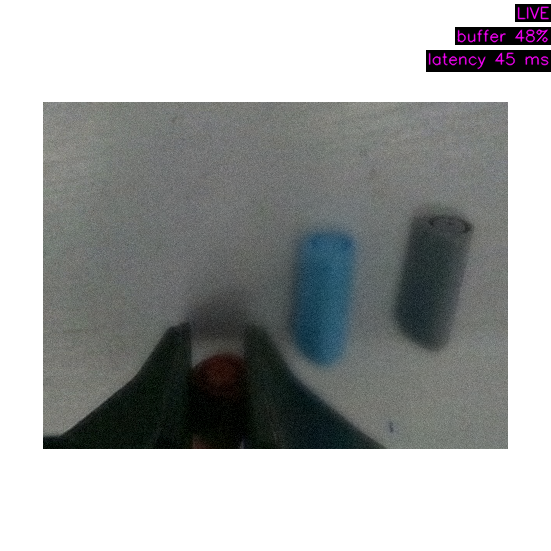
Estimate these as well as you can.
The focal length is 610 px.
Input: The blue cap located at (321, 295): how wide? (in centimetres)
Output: 1.3 cm.
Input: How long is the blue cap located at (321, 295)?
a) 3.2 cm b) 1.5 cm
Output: a)
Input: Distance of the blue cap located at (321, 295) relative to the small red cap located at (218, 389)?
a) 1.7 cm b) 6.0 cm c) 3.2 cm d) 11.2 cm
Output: c)
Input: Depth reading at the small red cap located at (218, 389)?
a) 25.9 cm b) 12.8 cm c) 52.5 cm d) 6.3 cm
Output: b)
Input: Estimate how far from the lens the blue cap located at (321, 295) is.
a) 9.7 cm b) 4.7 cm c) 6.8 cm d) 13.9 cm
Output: d)
